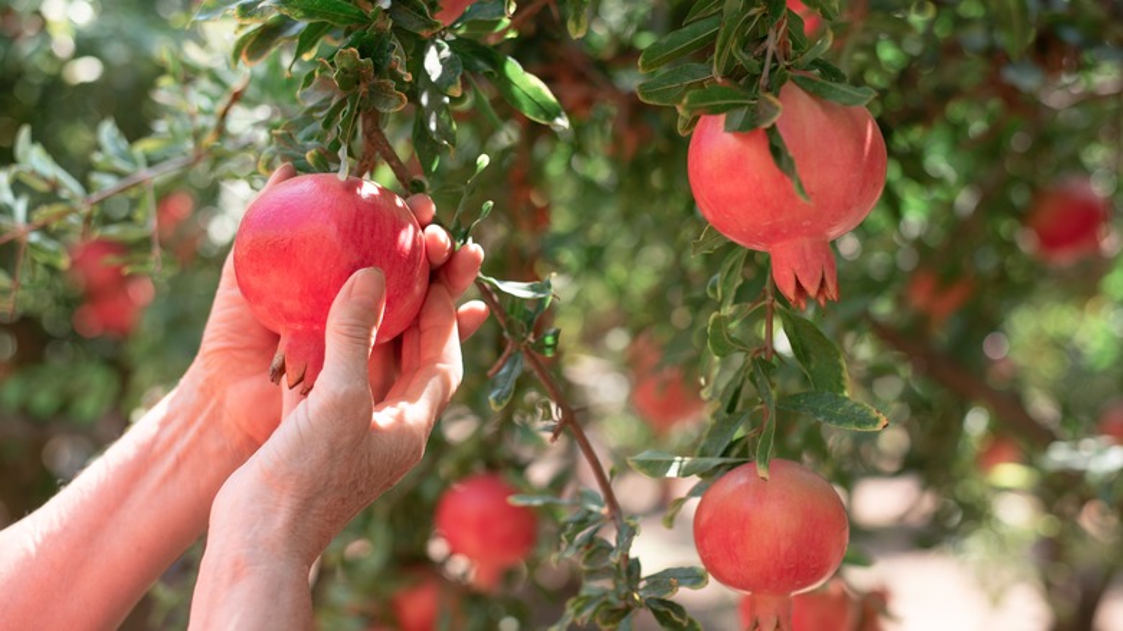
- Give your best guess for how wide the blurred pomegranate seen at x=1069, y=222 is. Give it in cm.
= 8.3
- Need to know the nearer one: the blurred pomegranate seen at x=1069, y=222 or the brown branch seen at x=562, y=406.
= brown branch
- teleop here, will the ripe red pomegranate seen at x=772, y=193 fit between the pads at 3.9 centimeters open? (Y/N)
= N
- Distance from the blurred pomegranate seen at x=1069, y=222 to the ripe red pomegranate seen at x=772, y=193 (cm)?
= 86.5
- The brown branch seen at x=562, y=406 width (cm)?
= 0.5
